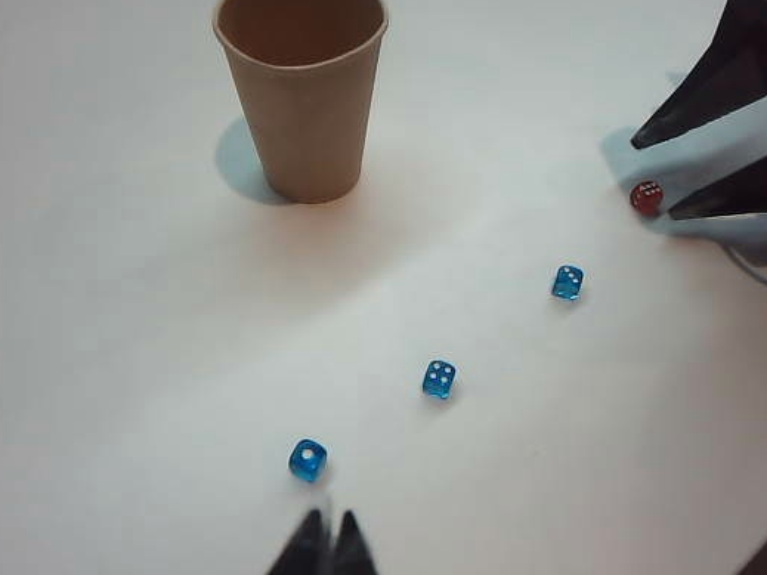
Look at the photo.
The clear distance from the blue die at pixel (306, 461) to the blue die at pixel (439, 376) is 4.8 cm.
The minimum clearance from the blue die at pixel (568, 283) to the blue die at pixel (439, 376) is 6.8 cm.
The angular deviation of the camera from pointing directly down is 35 deg.
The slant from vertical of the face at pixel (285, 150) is 8 deg.
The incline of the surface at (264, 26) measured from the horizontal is 80 deg.
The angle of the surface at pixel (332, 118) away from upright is 7 deg.
